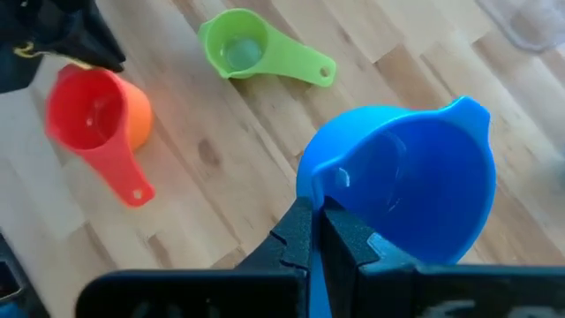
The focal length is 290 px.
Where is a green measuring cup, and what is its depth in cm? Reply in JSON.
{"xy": [248, 48], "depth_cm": 30.8}
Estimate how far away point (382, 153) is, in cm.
14.4
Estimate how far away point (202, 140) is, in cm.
31.4
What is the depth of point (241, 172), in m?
0.308
